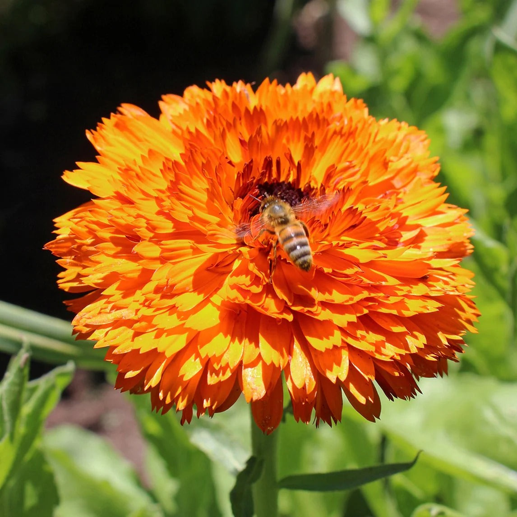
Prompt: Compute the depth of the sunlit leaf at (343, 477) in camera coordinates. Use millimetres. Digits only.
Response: 152

